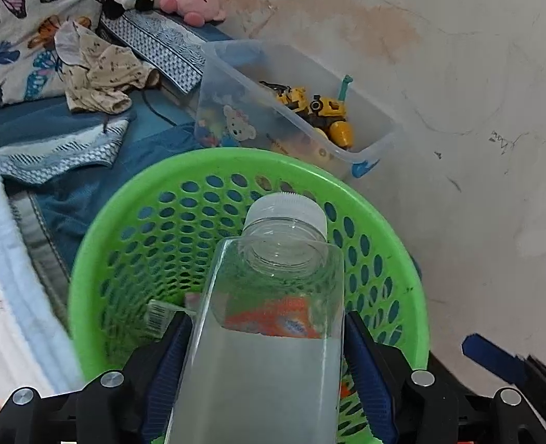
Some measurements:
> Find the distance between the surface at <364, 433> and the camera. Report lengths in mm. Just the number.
184
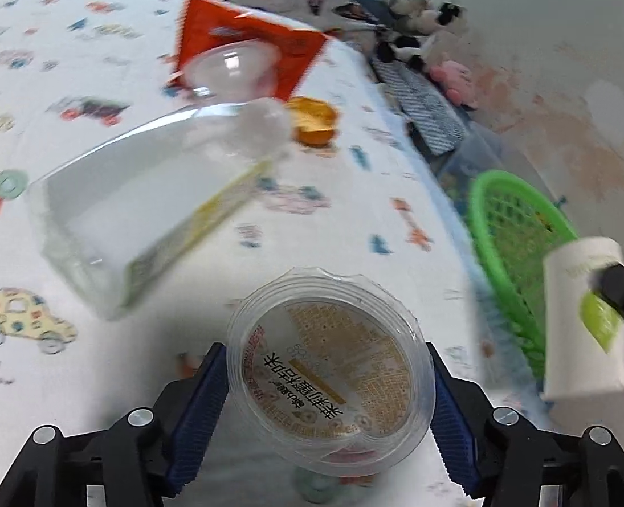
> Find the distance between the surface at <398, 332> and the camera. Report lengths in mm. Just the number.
109
